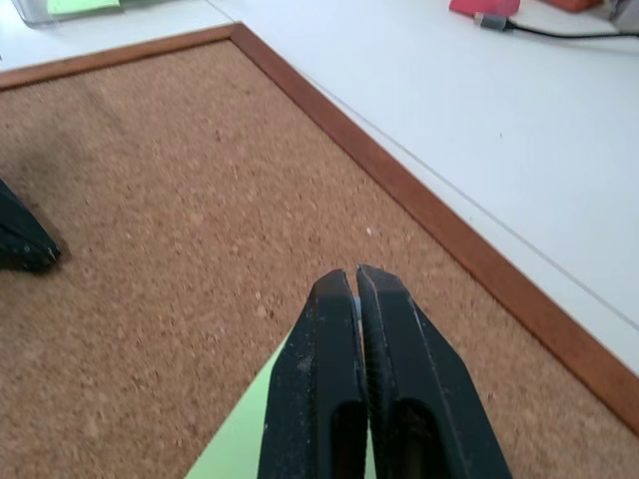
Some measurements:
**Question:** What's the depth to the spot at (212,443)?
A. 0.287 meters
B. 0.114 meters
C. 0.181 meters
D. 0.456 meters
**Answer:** B

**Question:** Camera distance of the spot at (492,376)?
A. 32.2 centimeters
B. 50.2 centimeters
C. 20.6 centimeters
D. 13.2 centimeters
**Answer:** D

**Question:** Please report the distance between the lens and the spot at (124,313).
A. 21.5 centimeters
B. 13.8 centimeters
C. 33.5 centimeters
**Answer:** B

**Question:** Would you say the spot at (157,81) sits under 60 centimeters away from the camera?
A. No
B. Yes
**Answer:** B

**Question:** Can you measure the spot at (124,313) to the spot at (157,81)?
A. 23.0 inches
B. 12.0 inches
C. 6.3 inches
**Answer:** C

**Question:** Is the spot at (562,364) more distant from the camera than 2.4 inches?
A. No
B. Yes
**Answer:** B

